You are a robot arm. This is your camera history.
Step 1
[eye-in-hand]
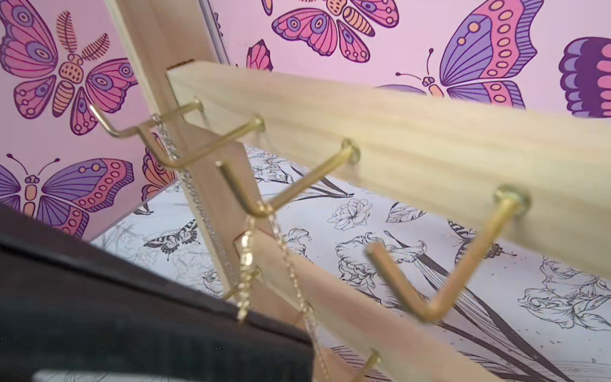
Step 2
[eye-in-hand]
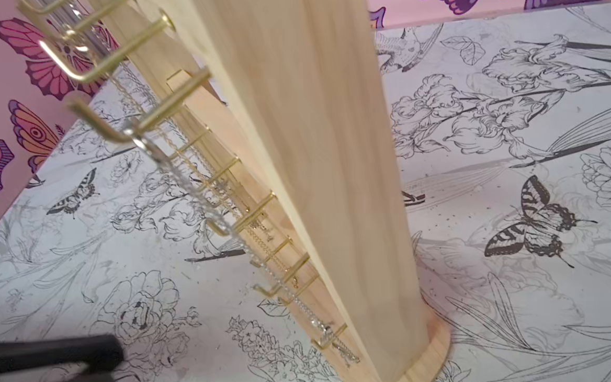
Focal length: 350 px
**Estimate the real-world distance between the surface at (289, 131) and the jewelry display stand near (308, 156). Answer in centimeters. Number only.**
1.1

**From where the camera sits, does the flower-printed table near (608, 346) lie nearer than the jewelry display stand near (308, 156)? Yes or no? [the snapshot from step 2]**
No

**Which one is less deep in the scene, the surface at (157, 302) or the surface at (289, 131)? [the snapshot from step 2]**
surface at (289, 131)

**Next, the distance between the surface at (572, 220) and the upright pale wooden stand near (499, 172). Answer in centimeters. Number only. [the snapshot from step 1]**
1.5

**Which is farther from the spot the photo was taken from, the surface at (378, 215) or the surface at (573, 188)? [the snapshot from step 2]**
surface at (573, 188)

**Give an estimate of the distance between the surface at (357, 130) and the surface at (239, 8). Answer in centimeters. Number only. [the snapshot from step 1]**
69.2

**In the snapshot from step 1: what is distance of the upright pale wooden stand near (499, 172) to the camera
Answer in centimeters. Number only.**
6.8

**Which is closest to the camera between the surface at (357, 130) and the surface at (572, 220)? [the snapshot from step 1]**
surface at (572, 220)

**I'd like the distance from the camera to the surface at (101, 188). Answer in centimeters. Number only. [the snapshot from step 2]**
56.1

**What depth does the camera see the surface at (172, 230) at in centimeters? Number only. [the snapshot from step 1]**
56.2

